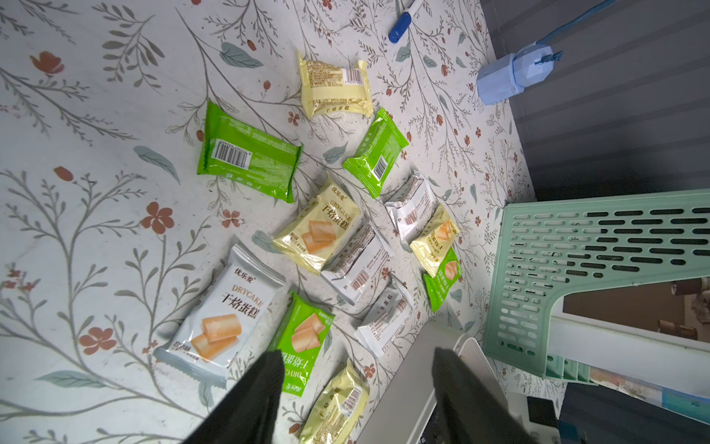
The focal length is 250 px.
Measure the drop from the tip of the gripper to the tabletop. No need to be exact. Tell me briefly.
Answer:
The tips are 15 cm up.
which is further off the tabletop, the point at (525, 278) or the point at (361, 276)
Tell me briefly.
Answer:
The point at (525, 278) is higher.
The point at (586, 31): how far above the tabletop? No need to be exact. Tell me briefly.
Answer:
Its height is 12 cm.
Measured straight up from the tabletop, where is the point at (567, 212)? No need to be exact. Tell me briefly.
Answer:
Its height is 10 cm.
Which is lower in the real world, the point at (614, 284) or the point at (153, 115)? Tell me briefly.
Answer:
It's the point at (153, 115).
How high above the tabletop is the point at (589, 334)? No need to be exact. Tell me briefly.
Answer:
It's 13 cm up.
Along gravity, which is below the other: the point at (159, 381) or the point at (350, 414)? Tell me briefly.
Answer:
The point at (159, 381) is lower.
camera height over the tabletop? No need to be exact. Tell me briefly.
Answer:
It's 22 cm up.
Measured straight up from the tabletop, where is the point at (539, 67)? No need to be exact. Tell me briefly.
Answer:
Its height is 9 cm.
